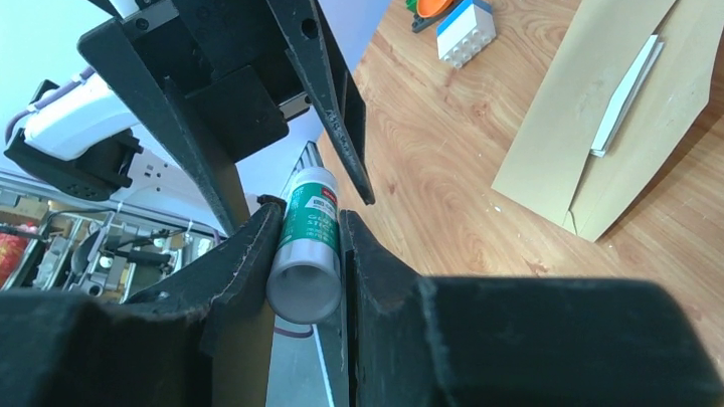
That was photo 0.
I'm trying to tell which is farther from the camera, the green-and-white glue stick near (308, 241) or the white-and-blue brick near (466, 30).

white-and-blue brick

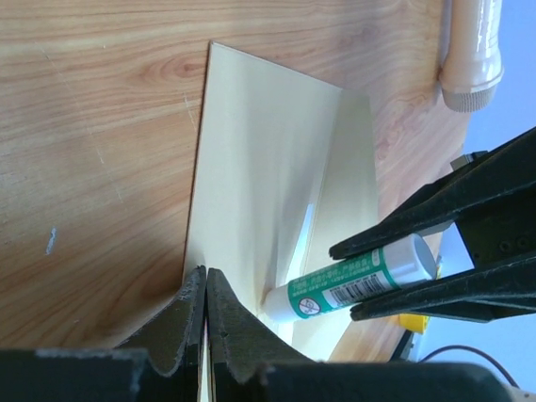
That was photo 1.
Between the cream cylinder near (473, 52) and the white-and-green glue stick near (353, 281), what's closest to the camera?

white-and-green glue stick

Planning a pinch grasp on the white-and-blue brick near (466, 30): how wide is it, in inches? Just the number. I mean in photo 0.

3.4

